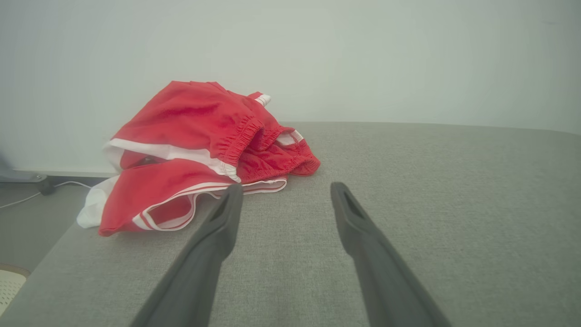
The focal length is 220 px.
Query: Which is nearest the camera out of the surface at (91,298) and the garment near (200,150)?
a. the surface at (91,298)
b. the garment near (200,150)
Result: a. the surface at (91,298)
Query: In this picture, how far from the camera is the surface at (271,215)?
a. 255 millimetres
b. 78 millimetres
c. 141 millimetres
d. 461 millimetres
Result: a. 255 millimetres
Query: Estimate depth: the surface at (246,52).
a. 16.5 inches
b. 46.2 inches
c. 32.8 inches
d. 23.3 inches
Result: d. 23.3 inches
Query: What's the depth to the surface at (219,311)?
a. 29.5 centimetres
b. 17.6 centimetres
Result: b. 17.6 centimetres
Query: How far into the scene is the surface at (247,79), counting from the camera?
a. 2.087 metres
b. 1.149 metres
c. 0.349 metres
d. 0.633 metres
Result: d. 0.633 metres
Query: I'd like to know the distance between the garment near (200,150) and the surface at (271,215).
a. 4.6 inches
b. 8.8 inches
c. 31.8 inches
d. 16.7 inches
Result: a. 4.6 inches
